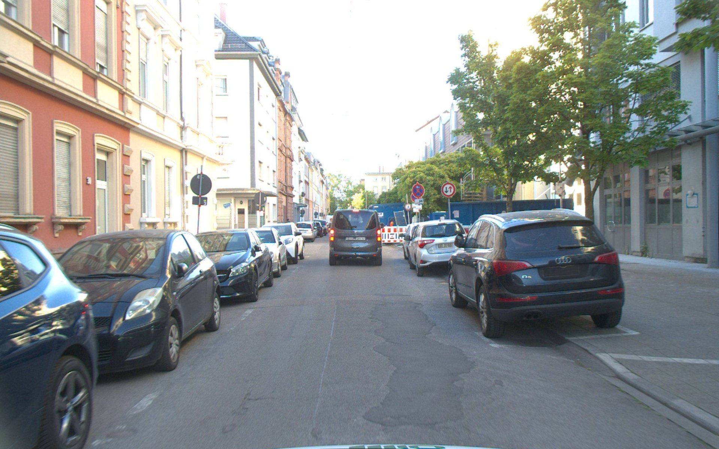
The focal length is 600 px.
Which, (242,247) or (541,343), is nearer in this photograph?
(541,343)

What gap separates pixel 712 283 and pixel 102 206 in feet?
49.1

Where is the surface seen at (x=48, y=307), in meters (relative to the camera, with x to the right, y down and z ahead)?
(-2.06, 0.53, 3.93)

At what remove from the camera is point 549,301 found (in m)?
7.71

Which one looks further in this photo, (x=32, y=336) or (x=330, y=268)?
(x=330, y=268)

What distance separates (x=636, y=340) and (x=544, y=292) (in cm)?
123

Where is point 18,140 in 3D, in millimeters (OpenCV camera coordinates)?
(-6889, -1516, 12000)

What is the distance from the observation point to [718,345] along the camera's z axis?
7021 millimetres

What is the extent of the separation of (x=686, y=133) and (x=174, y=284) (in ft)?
48.7

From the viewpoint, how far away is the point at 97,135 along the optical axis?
50.3ft

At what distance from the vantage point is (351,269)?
1916 cm

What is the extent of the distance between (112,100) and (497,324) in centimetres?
1258

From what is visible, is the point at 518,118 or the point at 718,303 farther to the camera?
the point at 518,118

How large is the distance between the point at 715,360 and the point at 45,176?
40.7 feet

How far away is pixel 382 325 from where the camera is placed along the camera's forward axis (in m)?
9.10

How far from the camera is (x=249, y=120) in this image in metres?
42.1

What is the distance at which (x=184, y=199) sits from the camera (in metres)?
23.3

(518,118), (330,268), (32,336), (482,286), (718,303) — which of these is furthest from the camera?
(330,268)

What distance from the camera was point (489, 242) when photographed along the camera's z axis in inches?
341

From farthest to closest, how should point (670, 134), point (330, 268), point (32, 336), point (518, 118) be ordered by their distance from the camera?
point (330, 268), point (670, 134), point (518, 118), point (32, 336)

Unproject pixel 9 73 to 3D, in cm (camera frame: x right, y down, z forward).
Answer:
(-662, -262, 1125)

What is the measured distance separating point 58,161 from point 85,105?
5.43 ft

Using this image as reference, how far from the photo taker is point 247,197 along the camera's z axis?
143 ft
